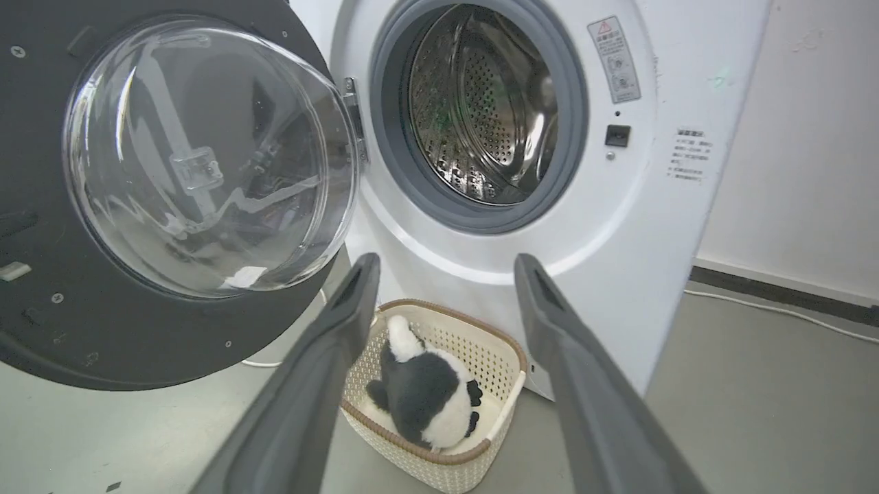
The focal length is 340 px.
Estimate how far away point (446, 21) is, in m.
0.505
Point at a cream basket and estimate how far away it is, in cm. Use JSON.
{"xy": [481, 346], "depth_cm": 59.5}
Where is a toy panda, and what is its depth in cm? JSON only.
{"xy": [426, 398], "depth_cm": 51.4}
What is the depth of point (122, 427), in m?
0.636
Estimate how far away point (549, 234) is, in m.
0.454
